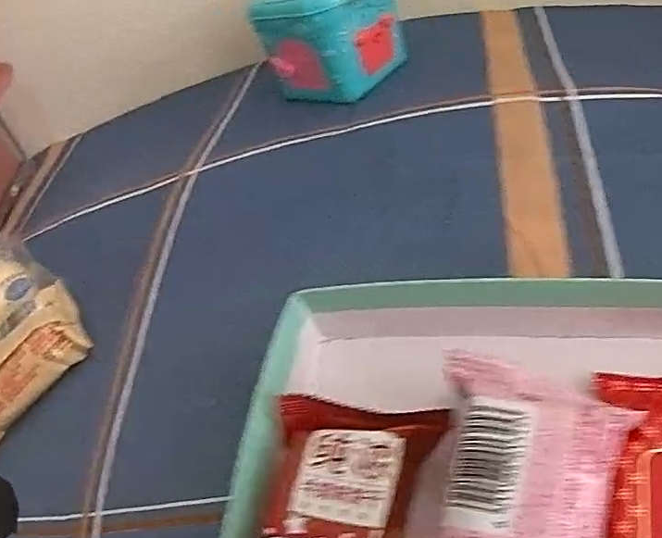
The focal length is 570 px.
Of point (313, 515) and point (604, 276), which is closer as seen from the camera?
point (313, 515)

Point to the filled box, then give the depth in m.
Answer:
(643, 301), 0.186 m

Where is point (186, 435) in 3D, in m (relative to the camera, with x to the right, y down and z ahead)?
(-0.067, 0.070, 0.242)

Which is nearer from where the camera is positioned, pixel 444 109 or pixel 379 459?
pixel 379 459

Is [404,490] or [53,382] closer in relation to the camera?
[404,490]

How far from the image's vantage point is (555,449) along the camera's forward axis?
0.142 meters

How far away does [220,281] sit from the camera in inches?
11.70

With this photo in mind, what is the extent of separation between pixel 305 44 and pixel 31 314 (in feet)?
0.760

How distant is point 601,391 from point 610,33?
0.311m

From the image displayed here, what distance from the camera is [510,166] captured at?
284 millimetres

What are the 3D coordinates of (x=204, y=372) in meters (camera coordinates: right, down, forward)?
(-0.060, 0.046, 0.261)

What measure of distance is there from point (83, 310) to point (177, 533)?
17.2 centimetres

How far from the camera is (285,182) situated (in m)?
0.335

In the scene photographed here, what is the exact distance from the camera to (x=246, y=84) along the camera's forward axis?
466 millimetres

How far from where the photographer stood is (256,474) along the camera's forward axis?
18.8cm

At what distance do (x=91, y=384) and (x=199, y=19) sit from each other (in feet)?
1.104

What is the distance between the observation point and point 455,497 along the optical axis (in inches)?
5.73

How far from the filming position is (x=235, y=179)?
35.7cm
